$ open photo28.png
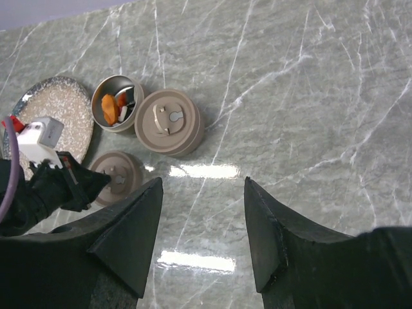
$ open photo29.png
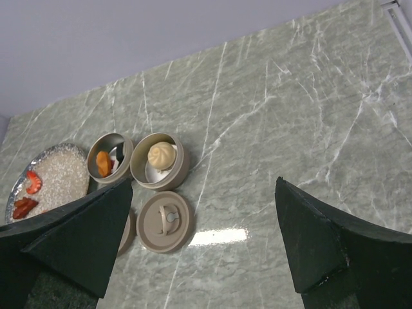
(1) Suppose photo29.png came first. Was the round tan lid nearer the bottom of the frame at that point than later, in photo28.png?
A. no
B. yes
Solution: B
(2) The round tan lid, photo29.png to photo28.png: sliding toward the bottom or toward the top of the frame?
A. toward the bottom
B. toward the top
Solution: B
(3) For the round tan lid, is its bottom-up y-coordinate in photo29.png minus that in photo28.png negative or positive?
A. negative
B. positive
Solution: A
